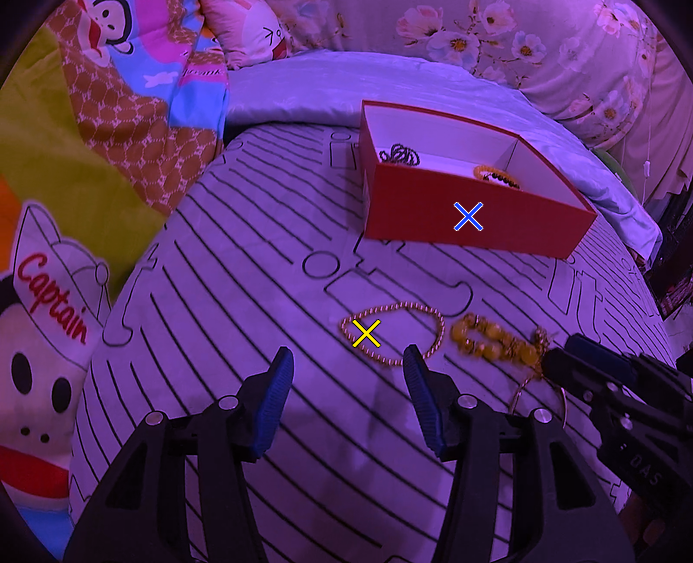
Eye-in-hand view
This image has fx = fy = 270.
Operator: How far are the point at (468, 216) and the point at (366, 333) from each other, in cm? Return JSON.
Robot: {"estimate_cm": 11.5}
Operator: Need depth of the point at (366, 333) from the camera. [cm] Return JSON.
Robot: {"estimate_cm": 15.4}
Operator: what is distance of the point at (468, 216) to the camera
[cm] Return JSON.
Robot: {"estimate_cm": 18.0}
